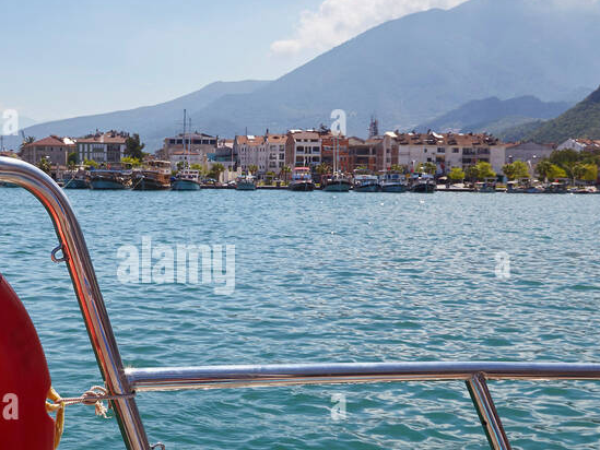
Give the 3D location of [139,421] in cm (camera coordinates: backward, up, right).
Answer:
(-165, -38, -31)

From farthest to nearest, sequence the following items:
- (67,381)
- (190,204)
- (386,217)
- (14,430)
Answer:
(190,204)
(386,217)
(67,381)
(14,430)

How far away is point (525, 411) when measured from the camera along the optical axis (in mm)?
8905

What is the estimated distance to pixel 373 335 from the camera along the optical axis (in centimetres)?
1346

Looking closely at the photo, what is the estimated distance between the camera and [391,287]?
2006 cm

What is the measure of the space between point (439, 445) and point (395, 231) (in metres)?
35.8

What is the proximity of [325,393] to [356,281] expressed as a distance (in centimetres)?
1211

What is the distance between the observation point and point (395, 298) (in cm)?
1813

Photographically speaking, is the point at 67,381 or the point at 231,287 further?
the point at 231,287

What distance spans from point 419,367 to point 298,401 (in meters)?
6.70

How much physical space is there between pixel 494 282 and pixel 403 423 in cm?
1452

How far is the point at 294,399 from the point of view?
853 centimetres

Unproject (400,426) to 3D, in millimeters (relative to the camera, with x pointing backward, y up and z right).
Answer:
(-7927, -1822, 898)

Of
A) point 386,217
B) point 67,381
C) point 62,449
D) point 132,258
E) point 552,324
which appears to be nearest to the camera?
point 62,449

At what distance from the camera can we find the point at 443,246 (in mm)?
33870

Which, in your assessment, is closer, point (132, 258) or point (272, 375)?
point (272, 375)

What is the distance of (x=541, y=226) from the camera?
165 feet

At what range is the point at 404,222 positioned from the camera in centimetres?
5164

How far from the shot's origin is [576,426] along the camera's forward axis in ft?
27.5

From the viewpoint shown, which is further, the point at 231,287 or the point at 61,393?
the point at 231,287

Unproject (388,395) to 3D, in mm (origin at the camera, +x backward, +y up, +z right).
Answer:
(-9045, -1762, 898)

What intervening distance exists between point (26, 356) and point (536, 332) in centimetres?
1394

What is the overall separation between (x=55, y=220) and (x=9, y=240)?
2912 cm
